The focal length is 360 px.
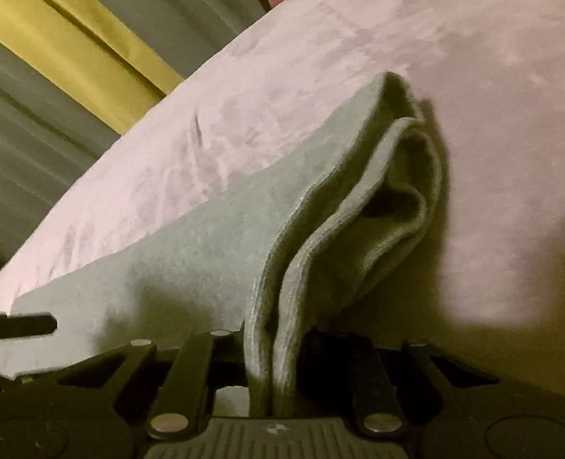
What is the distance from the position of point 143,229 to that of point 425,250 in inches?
9.86

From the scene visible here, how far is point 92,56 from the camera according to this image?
0.925 meters

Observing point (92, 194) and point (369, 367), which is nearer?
point (369, 367)

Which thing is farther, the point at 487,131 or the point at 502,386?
the point at 487,131

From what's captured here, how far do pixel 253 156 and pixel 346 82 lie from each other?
0.093 metres

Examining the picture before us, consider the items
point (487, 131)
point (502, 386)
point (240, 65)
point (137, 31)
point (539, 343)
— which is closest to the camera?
point (502, 386)

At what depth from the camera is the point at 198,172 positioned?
30.8cm

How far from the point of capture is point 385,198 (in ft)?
0.445

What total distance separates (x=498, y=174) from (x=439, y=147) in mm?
41

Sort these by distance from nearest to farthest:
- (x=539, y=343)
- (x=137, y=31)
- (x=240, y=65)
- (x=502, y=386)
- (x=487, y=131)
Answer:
(x=502, y=386) < (x=539, y=343) < (x=487, y=131) < (x=240, y=65) < (x=137, y=31)

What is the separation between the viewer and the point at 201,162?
0.314 metres

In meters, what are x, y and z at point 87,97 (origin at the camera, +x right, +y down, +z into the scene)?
(-0.662, -0.449, 1.031)

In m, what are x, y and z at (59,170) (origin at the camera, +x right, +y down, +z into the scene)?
(-0.899, -0.237, 1.237)

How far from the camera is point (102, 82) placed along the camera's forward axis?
1.008m

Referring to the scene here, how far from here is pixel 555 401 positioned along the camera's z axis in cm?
5.2

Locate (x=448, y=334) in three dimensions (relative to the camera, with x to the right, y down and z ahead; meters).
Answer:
(0.076, 0.048, 0.148)

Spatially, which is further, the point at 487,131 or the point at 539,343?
the point at 487,131

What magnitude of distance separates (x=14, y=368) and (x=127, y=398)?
49.3 centimetres

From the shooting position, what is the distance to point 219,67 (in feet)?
1.264

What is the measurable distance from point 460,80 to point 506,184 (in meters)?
0.087

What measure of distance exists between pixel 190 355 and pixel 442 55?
25.0 cm

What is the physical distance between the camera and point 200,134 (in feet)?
1.101

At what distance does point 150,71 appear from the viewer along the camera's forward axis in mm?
1039
